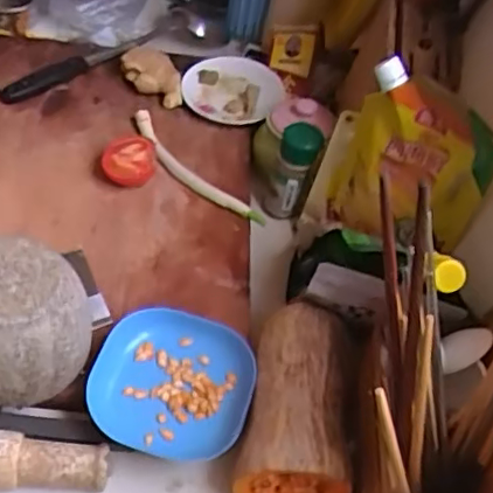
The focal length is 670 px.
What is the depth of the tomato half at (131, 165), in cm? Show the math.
Edges: (99, 161), (156, 161)
Actual size ≈ 6.0 cm
Size in pixels = 156 - 99 = 57 px
Distance from the camera = focal length * actual size / size in pixels = 670 * 6.0 / 57 = 70.5 cm
